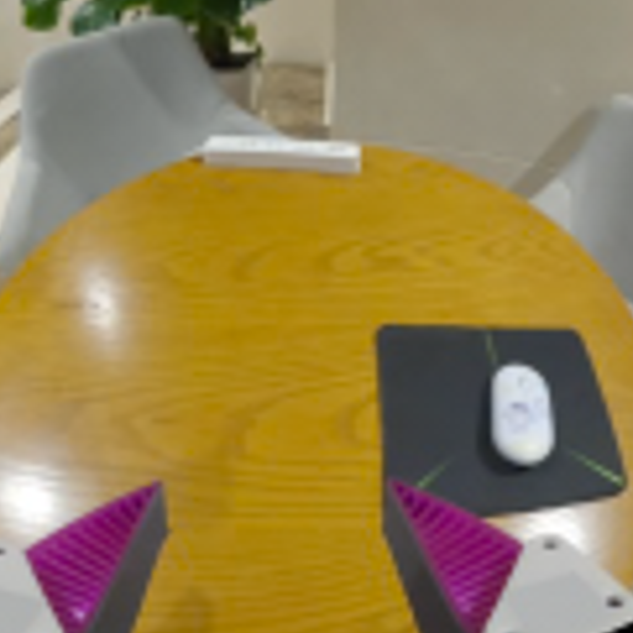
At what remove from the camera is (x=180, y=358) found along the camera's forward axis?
1.413ft

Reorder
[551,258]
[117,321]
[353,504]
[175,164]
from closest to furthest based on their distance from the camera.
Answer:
1. [353,504]
2. [117,321]
3. [551,258]
4. [175,164]

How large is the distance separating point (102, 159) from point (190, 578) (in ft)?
3.64

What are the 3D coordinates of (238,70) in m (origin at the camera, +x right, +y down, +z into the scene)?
(-0.307, -1.023, 1.688)

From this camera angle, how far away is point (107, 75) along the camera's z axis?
1000mm

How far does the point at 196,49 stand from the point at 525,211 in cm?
98.0

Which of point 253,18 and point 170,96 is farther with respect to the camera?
point 253,18

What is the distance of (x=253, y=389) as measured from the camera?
41.1cm

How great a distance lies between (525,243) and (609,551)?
1.340 feet

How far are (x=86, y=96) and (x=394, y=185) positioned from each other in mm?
879

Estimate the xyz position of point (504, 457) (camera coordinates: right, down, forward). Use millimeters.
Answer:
(169, 124, 369)

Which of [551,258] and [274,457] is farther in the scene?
[551,258]

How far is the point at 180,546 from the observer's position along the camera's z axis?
31.2 centimetres

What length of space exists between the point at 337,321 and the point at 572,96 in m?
0.99

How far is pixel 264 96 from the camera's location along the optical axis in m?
2.78

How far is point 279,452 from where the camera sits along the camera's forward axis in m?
0.37

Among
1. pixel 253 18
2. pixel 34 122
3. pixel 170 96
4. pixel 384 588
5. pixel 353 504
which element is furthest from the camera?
pixel 253 18

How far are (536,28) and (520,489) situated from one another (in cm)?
102.2

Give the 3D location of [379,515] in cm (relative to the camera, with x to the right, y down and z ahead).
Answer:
(5.2, 15.7, 33.8)

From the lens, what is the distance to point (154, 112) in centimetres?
111.3

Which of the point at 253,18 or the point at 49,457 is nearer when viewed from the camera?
the point at 49,457

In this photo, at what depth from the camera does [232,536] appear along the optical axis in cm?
32.2

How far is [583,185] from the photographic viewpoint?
93.7 cm
